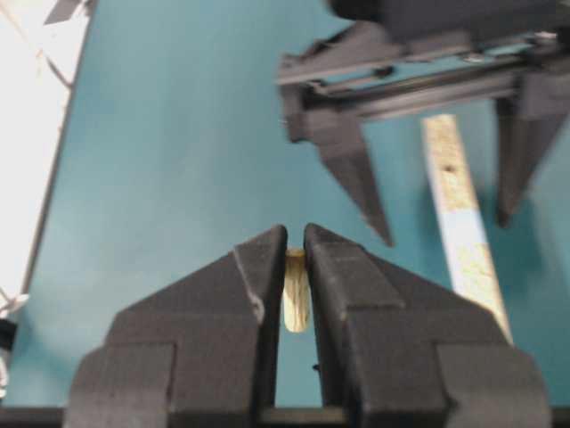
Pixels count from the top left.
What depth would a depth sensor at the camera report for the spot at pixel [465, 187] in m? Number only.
0.297
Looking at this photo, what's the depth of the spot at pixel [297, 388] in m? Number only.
0.322
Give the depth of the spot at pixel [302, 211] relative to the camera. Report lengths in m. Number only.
0.371
